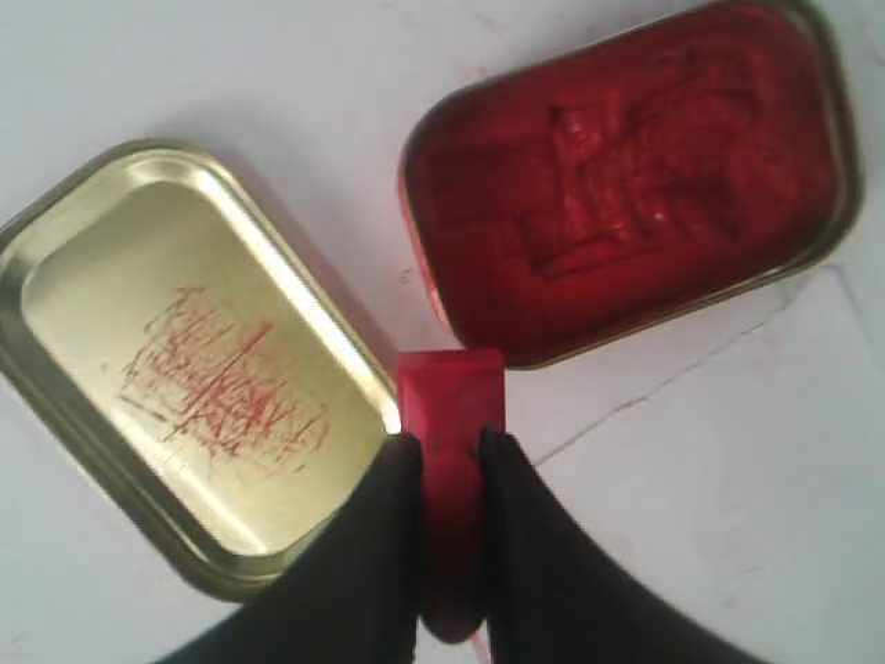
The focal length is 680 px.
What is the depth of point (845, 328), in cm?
23.7
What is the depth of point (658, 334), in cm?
23.0
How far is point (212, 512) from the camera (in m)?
0.217
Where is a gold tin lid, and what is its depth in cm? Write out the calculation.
Pixel: (173, 342)
Edges: (75, 455), (305, 269)
Apparent size = √((305 - 75)² + (455 - 269)²) = 296 px
Actual size ≈ 9.0 cm
Depth = focal length · actual size / apparent size = 680 · 9.0 / 296 = 20.7 cm
